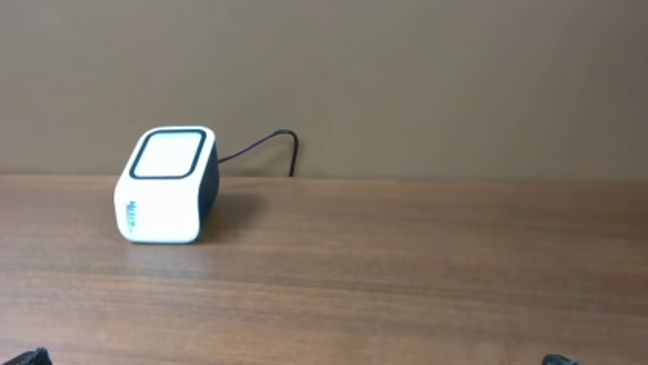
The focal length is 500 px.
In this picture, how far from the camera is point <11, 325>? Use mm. Approximately 389 millimetres.
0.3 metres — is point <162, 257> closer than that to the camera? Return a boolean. False
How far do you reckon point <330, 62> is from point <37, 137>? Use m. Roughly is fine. Approximately 0.42 metres.
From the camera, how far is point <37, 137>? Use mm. Approximately 670 millimetres.
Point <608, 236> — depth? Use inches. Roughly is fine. Approximately 19 inches.
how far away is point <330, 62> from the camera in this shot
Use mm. Approximately 577 millimetres.
